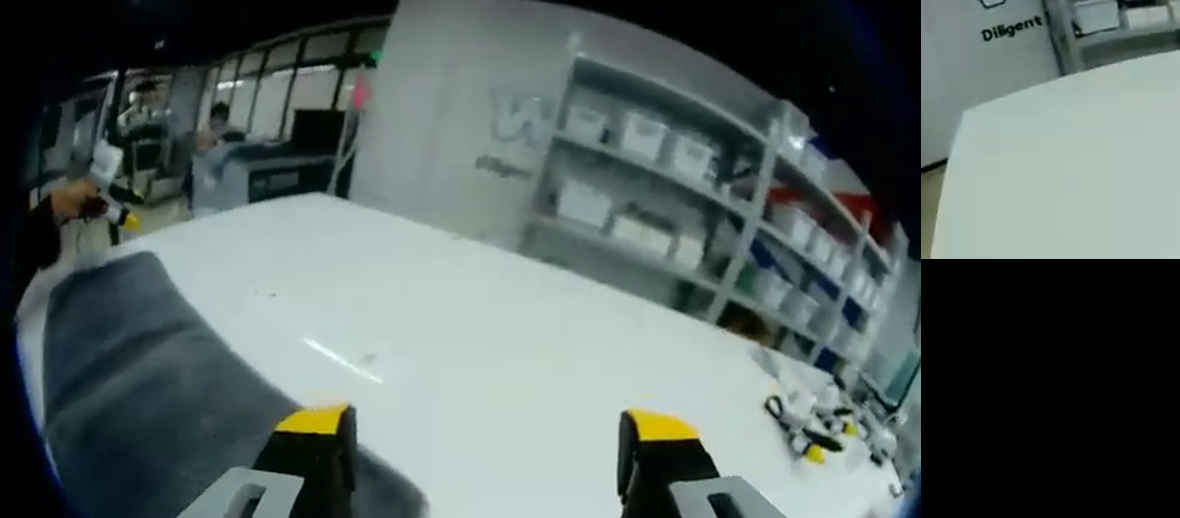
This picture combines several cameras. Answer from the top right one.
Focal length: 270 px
Which is the more distant of point (938, 3) and the white bench @ (1098, 163)?
point (938, 3)
Which is the more distant of point (1146, 61) and point (1102, 34)?
point (1102, 34)
Which is the more distant of point (1055, 157) and point (1040, 80)?
point (1040, 80)
Which is the more distant of point (1034, 66) and point (1058, 211)?
point (1034, 66)
Distance of the white bench @ (1098, 163) relative to point (1102, 34), in m? No need to be exact.
1.8
What's the distance between point (1146, 61) and point (1040, 80), in m? No need to be exact.
1.8
How much distance lies between point (938, 3) and point (1034, 66), point to point, in m? No need to be exact.
1.1
